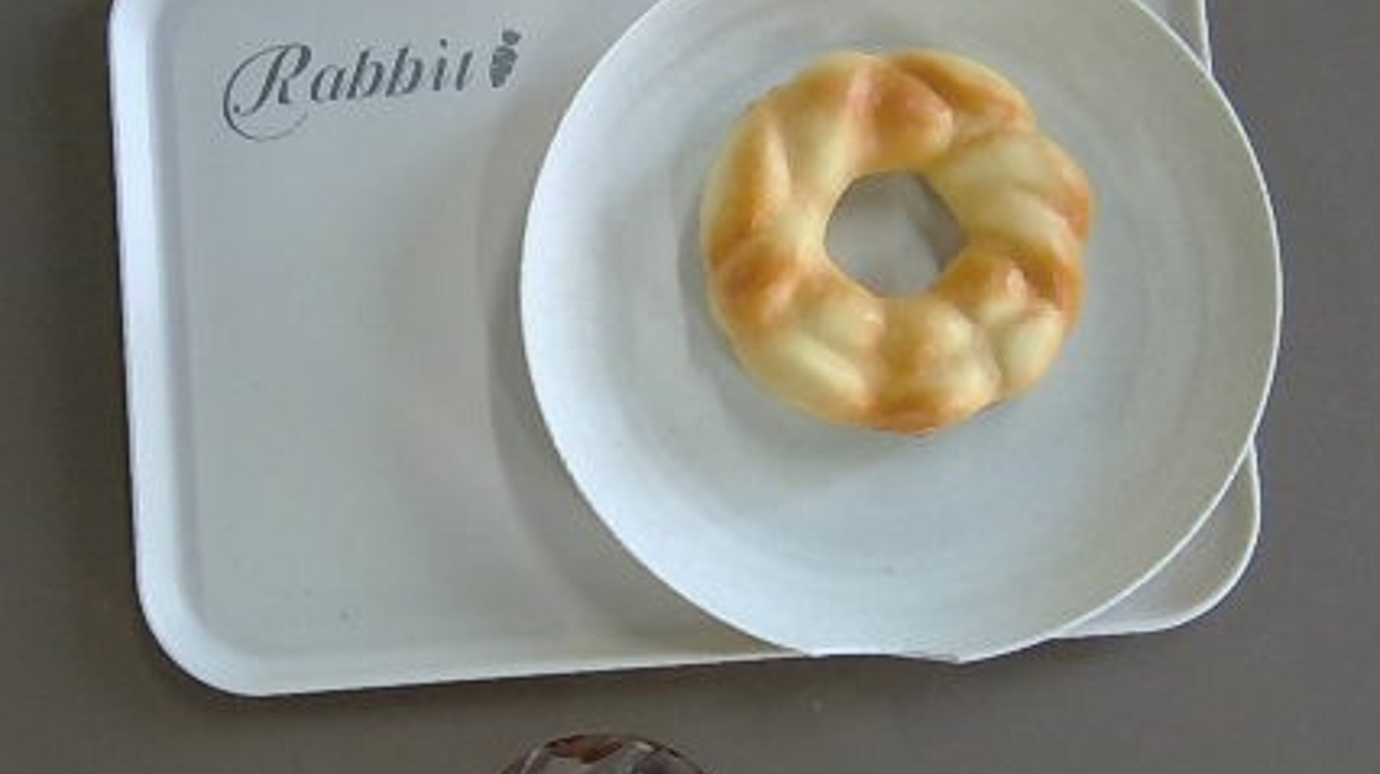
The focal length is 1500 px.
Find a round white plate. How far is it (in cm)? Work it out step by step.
Pixel: (960, 542)
Edges: (523, 289), (1277, 289)
Span in pixels = 1277 − 523 = 754 px
Actual span ≈ 19.9 cm
Distance from the camera = focal length × actual span / span in pixels = 1500 × 19.9 / 754 = 39.6 cm
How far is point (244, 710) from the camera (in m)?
0.423
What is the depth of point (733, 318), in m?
0.400
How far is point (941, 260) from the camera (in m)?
0.415
